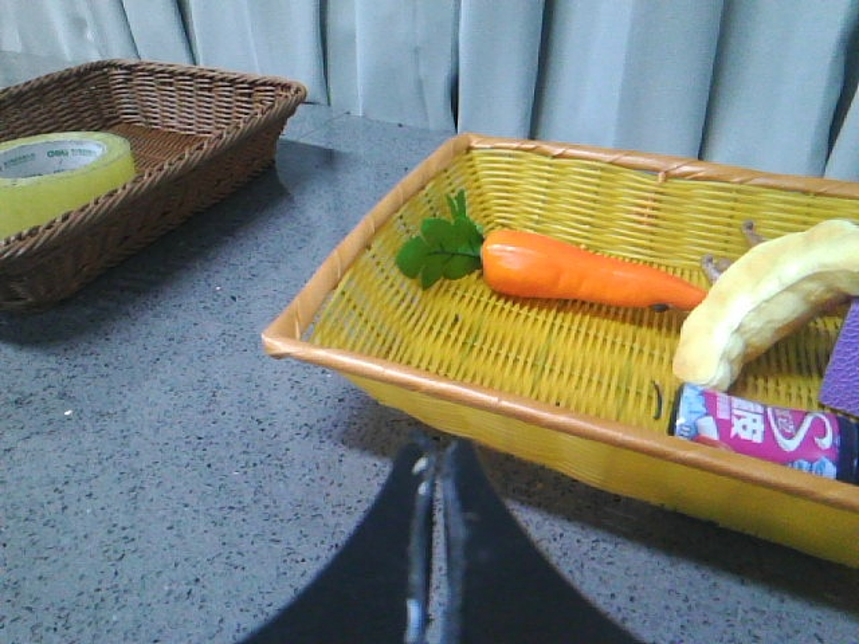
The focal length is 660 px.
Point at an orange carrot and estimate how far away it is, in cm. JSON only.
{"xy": [526, 264], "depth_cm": 40.2}
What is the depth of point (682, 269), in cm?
45.9
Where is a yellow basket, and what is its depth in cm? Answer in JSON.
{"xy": [565, 385], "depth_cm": 35.6}
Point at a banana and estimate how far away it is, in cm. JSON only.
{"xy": [792, 275], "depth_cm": 33.4}
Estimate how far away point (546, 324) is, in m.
0.401
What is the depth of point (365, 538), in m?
0.082
